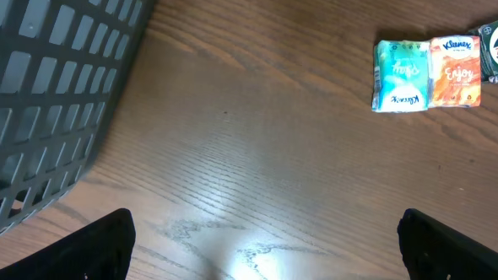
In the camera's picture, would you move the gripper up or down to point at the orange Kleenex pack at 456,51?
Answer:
Up
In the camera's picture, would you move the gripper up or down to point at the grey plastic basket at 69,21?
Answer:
Up
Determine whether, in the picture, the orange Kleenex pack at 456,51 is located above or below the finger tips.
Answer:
Above
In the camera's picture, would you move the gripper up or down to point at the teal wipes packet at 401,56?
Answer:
Up
